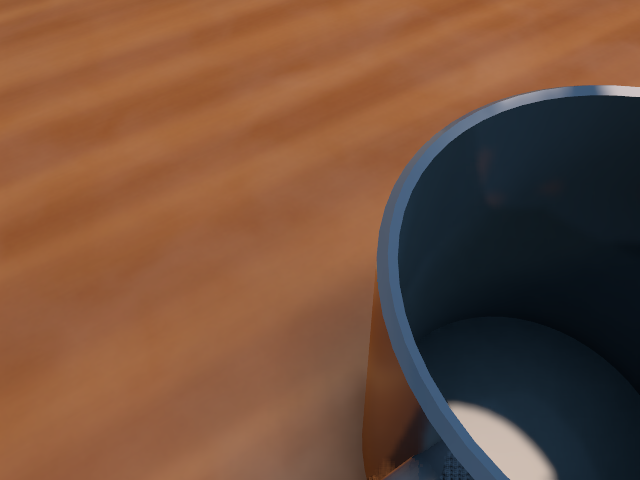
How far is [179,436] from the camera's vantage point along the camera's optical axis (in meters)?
0.168

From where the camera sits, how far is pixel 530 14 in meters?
0.317

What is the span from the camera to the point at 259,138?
0.254m

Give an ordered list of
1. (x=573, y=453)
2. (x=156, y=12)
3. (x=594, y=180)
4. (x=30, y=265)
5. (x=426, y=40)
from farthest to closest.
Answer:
(x=156, y=12), (x=426, y=40), (x=30, y=265), (x=573, y=453), (x=594, y=180)

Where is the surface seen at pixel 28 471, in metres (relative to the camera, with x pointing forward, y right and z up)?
(0.163, -0.091, -0.072)

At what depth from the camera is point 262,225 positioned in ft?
0.724

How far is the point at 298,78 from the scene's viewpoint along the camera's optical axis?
0.926 ft

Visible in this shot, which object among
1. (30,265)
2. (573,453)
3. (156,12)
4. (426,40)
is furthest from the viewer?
(156,12)

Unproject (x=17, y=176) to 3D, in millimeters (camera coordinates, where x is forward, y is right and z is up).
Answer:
(241, -140, 29)

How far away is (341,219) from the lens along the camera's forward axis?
0.728 feet

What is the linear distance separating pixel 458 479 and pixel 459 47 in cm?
27.3

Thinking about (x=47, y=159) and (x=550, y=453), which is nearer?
(x=550, y=453)

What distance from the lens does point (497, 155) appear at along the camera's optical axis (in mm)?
121

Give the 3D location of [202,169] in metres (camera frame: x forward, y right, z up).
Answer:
(0.242, -0.054, 0.033)

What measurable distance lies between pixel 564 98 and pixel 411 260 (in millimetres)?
49

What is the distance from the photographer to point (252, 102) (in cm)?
27.1

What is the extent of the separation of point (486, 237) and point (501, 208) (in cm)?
1.2

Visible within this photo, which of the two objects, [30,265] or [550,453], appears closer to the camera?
[550,453]

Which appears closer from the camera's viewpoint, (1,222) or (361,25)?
(1,222)

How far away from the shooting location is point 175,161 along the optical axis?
24.5 centimetres

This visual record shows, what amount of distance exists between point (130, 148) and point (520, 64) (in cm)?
21.1

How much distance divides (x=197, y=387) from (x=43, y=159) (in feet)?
0.471

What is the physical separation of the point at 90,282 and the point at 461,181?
0.499ft
